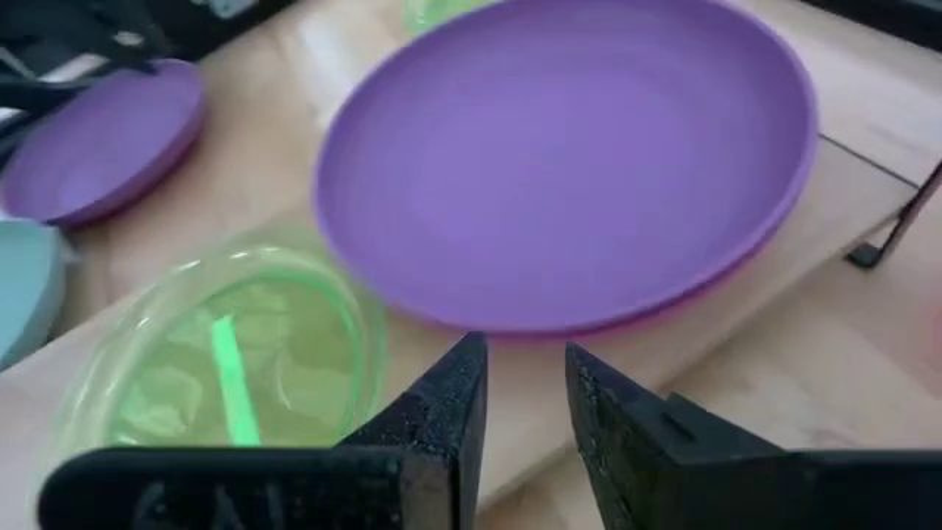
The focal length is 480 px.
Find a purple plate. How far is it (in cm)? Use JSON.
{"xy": [567, 155], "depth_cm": 21.2}
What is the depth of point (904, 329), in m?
0.186
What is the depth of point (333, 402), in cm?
19.1
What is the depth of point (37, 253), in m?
0.344
